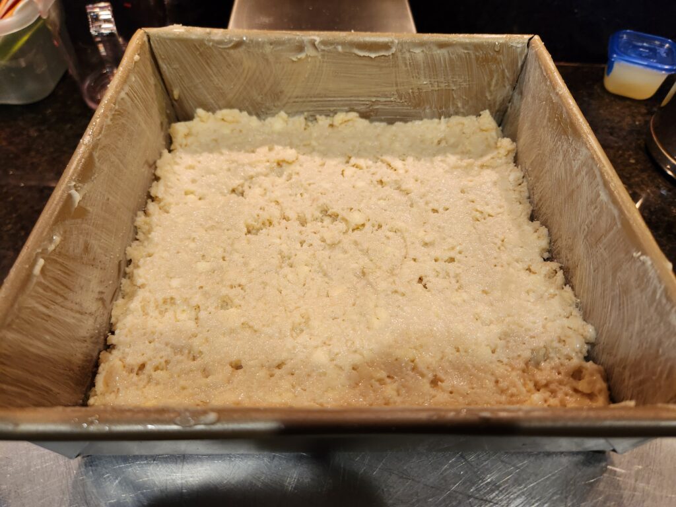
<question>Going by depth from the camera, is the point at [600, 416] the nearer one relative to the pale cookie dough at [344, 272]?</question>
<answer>yes</answer>
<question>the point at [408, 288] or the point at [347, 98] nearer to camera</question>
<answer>point at [408, 288]</answer>
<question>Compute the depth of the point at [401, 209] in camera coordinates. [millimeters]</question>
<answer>289</answer>
